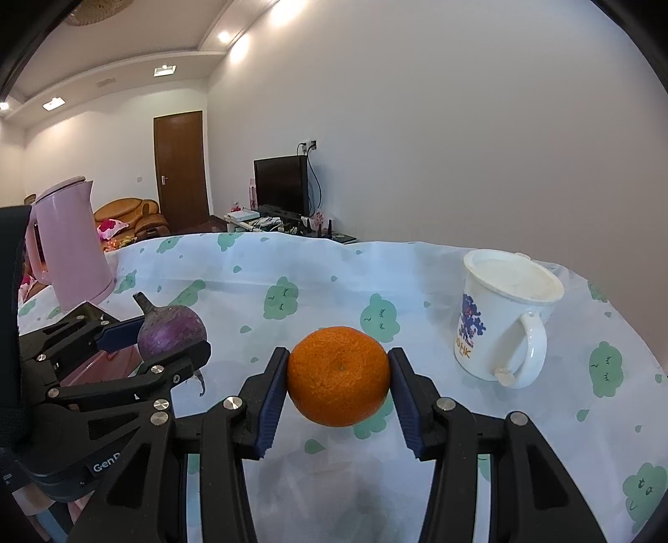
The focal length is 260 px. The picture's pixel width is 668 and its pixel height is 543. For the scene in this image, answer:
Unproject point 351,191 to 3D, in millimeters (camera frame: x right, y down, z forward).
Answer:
(87, -595, 1505)

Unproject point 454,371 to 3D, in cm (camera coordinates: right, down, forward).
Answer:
(10.9, 7.7, 21.2)

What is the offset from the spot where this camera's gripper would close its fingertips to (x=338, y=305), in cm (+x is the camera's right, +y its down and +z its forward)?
(0.0, -1.6, 17.1)

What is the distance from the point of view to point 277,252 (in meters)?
0.340

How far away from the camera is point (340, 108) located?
1323 mm

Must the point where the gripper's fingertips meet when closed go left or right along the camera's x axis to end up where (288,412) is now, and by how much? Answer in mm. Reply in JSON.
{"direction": "left", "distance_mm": 38}

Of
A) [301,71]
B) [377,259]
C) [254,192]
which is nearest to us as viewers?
[377,259]

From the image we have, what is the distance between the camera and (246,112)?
85.48 inches

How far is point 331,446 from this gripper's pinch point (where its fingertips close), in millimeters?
75

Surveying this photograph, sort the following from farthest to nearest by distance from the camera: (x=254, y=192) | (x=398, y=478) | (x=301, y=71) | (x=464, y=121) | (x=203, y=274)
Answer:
(x=254, y=192) → (x=301, y=71) → (x=464, y=121) → (x=203, y=274) → (x=398, y=478)

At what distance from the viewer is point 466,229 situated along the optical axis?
1.050 meters

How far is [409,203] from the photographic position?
1.236m

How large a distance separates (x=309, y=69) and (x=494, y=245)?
1707 millimetres

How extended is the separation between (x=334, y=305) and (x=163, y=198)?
14.325ft

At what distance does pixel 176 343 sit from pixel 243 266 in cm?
22.3

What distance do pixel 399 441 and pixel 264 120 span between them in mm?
2559

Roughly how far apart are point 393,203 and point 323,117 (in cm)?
81.0

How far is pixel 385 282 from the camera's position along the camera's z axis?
0.988 feet

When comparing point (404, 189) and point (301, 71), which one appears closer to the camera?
point (404, 189)

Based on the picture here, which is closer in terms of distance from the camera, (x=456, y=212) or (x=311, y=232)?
(x=456, y=212)

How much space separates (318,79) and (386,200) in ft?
3.420

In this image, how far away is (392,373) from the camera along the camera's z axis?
103mm

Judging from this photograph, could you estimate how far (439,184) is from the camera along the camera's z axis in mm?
1079

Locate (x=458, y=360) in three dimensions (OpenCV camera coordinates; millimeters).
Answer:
(116, 69, 220)

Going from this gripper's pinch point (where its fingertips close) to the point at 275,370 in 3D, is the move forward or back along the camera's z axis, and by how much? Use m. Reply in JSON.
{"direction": "back", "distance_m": 0.032}

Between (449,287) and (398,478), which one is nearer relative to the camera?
(398,478)

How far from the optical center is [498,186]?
86.8 cm
